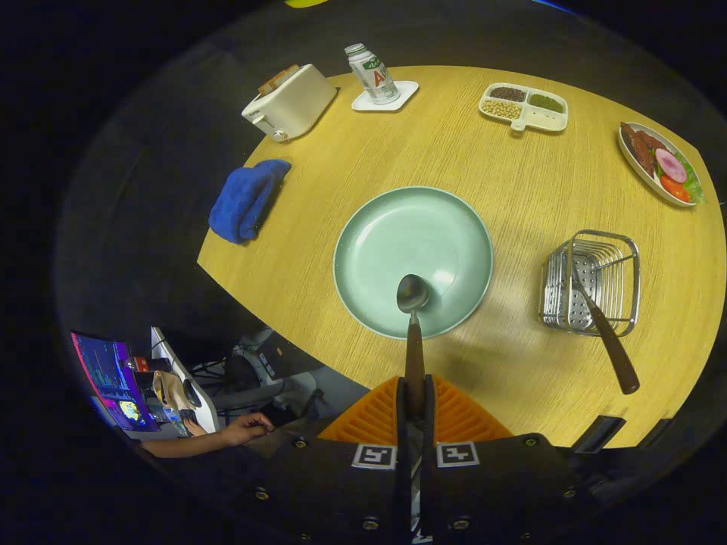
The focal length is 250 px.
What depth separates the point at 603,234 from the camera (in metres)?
0.136

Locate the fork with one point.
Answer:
(606,326)

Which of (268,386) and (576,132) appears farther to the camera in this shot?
(268,386)

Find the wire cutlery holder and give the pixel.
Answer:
[624, 279]

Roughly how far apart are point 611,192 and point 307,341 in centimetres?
54.7

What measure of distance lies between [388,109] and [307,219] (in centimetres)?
30.8

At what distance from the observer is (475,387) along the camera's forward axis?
0.247 m

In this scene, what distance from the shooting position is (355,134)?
0.435 metres

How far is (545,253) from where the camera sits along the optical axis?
0.801 feet

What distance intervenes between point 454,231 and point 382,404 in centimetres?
25.9

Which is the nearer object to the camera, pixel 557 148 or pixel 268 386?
pixel 557 148

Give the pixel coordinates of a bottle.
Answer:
(372, 73)

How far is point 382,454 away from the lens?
5.9cm

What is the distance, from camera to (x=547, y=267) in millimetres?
223

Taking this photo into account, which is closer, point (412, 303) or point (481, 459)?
point (481, 459)

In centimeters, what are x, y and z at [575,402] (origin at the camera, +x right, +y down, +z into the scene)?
(24.8, 18.5, 17.6)

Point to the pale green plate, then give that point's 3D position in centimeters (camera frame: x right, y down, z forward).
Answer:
(374,234), at (1.4, -6.2, 34.8)

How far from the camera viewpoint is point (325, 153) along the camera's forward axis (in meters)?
0.457

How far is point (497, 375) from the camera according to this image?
9.40 inches

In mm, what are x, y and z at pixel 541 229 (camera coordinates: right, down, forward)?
(220, -66, 251)

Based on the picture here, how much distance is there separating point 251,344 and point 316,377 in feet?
1.796

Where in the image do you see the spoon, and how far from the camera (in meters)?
[412,303], 0.257 meters
